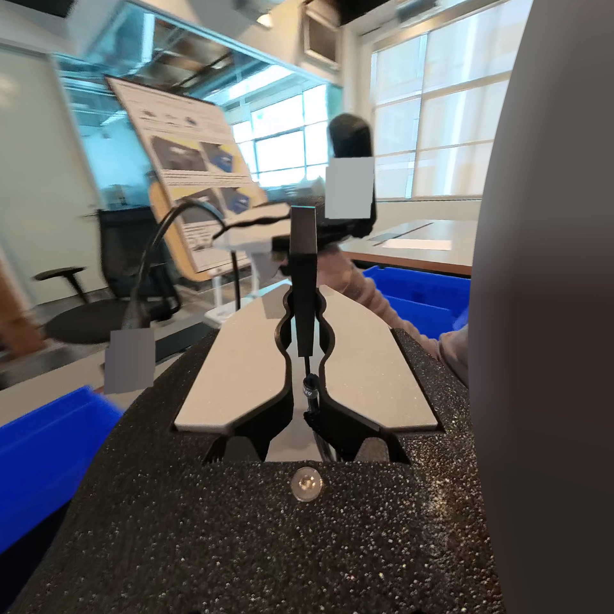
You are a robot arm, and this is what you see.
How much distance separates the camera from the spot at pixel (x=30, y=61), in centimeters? around 250.8 centimeters
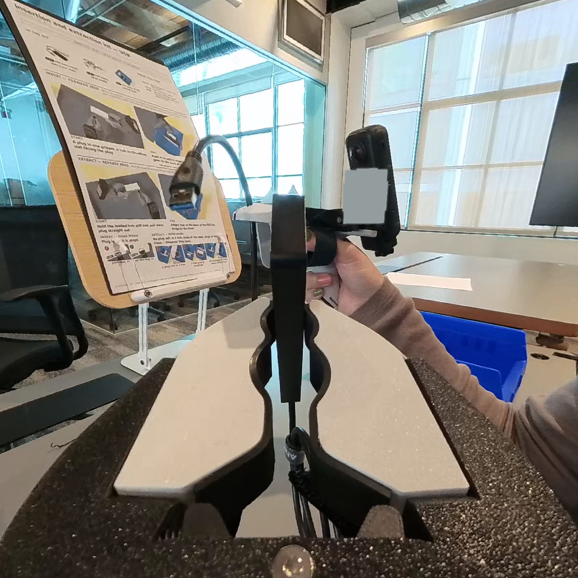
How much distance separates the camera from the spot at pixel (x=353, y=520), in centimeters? around 6.7 centimeters
